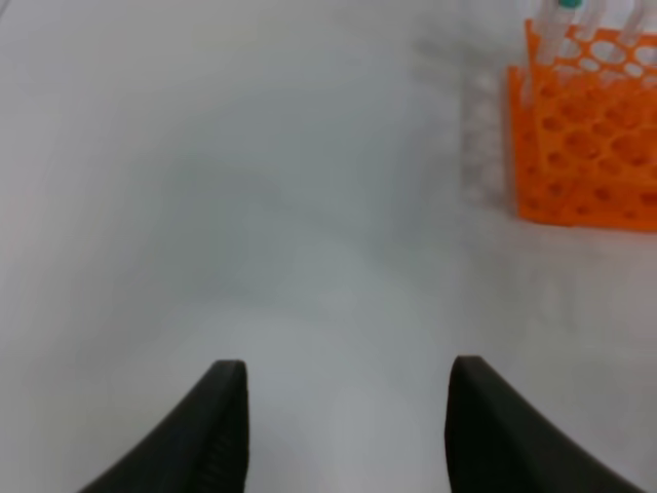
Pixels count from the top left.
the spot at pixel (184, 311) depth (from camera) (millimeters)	397
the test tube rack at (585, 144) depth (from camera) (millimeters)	441
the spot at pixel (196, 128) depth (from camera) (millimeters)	470
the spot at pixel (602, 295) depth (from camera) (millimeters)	444
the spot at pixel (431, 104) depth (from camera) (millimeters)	512
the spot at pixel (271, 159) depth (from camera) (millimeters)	465
